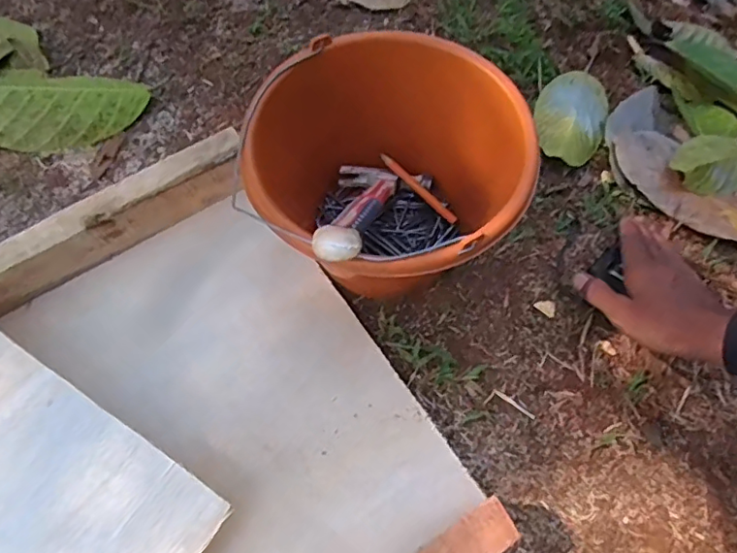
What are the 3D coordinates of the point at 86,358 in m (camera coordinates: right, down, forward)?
(-0.275, 0.080, 0.557)

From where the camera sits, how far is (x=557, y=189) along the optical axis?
0.67 metres

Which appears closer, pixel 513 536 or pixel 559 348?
pixel 513 536

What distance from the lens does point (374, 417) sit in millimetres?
535

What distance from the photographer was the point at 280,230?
0.45 meters

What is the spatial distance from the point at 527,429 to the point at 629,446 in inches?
3.74

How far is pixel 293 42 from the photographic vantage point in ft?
2.60

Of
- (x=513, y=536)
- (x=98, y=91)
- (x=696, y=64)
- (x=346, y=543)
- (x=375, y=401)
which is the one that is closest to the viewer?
(x=513, y=536)

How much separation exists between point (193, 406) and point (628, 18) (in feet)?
3.10

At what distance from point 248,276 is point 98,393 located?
0.18 metres

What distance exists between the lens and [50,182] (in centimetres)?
69.2

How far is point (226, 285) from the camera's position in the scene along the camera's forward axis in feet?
1.93

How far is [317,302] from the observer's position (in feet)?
1.92

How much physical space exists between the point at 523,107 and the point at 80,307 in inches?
18.76

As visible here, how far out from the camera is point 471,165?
56.9cm

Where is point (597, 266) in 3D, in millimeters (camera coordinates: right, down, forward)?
(236, -10, 587)

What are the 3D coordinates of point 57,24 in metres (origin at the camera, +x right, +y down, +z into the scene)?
(-0.445, -0.360, 0.817)

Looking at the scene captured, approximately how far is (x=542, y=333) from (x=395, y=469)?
0.20 metres

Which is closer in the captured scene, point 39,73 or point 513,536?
point 513,536

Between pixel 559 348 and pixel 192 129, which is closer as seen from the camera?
pixel 559 348

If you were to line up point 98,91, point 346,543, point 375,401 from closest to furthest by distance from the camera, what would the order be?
1. point 346,543
2. point 375,401
3. point 98,91

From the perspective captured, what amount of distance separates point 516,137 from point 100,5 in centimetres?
67.9

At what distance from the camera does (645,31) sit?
0.99 metres
